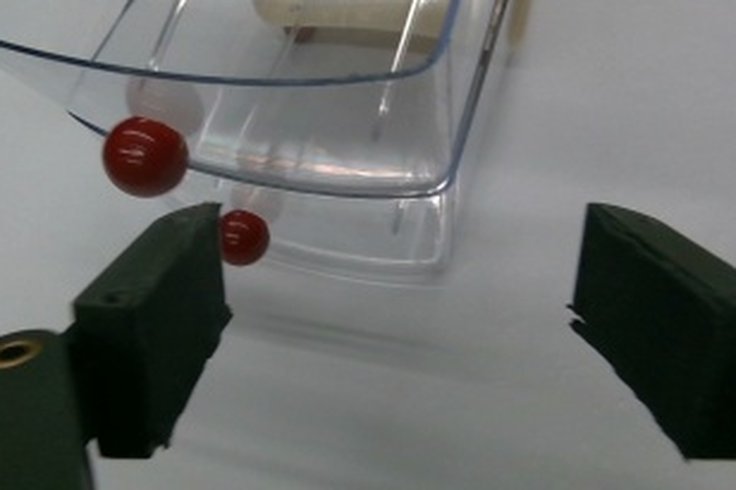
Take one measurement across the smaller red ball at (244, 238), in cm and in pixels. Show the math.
Physical span ~ 1.6 cm
Edges: (244, 211), (244, 266)
Span in pixels = 266 - 211 = 55 px
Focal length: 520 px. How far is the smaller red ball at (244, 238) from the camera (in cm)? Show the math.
Distance from the camera = focal length * physical span / span in pixels = 520 * 1.6 / 55 = 15.1 cm
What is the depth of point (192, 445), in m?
0.153
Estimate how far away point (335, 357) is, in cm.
16.5
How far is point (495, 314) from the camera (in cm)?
16.8
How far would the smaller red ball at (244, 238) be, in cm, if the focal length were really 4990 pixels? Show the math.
Distance from the camera = focal length * physical span / span in pixels = 4990 * 1.6 / 55 = 145.2 cm
